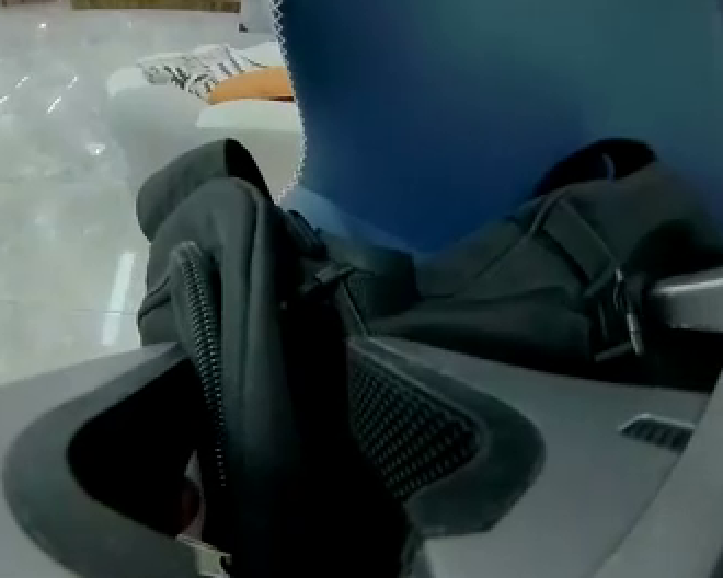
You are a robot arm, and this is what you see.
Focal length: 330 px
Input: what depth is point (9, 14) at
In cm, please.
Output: 98.6
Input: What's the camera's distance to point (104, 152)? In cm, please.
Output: 77.0
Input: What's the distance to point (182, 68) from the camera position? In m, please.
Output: 0.749
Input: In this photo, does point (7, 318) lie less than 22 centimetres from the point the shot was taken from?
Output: no
